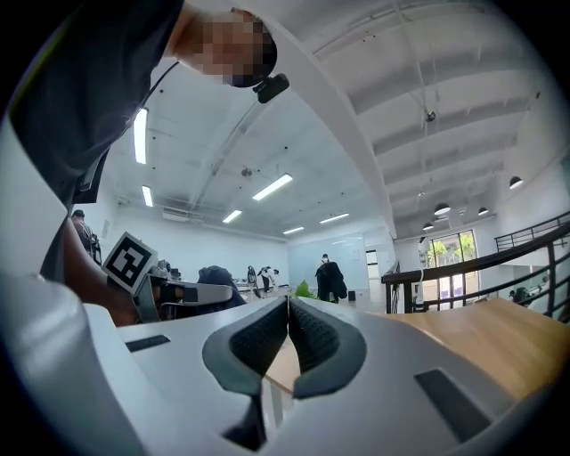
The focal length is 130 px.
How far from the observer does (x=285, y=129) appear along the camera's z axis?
2290 mm

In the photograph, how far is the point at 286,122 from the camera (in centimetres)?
213.5

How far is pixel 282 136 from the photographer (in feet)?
8.034

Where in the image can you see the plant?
(306, 289)

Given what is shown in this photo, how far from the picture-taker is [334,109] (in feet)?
2.473

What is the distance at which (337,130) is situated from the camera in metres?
0.928
